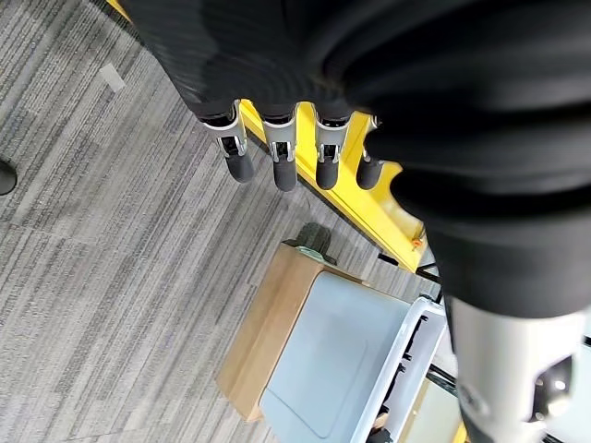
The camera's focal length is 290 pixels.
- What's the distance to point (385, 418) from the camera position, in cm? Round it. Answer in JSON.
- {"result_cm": 60}
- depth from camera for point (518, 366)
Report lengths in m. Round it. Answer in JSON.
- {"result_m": 0.06}
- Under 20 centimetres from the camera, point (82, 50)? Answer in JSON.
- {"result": false}
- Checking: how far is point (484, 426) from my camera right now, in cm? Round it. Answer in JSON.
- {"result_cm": 7}
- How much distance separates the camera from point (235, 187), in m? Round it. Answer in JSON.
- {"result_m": 0.69}
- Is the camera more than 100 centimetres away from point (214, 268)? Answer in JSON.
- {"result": false}
